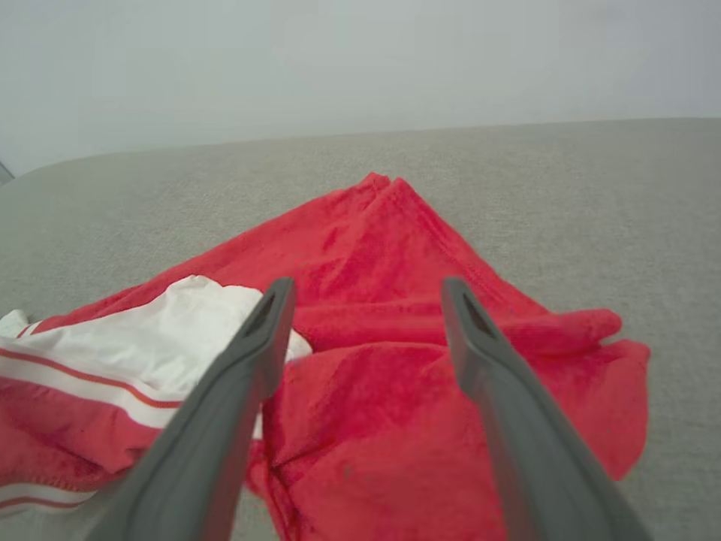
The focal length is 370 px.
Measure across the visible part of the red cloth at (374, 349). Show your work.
Physical size: about 18.6 cm
Edge pixels: (255, 491), (464, 242)
Apparent size = sqrt((464 - 255)^2 + (491 - 242)^2) = 325 px
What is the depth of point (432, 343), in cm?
19.4
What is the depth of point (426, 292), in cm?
23.1
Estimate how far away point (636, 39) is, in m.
0.45
